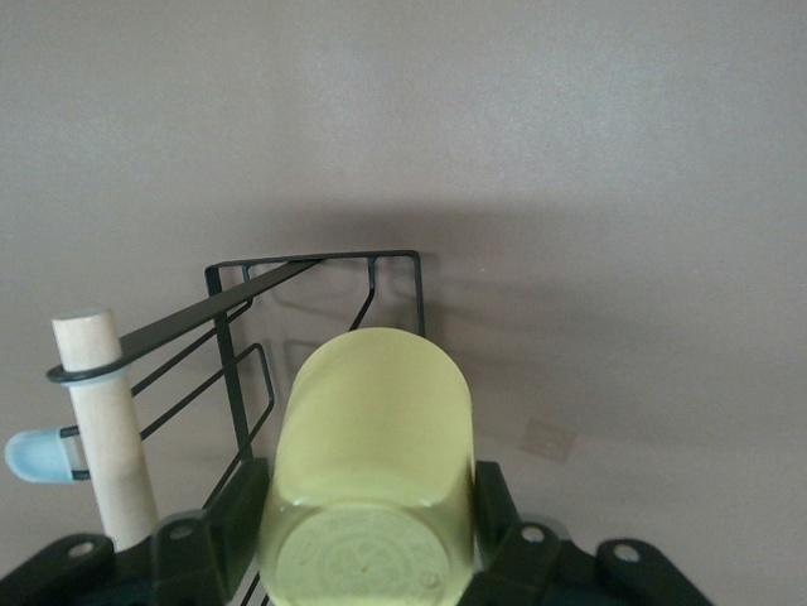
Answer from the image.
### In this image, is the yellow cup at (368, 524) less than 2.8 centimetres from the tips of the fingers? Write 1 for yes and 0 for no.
0

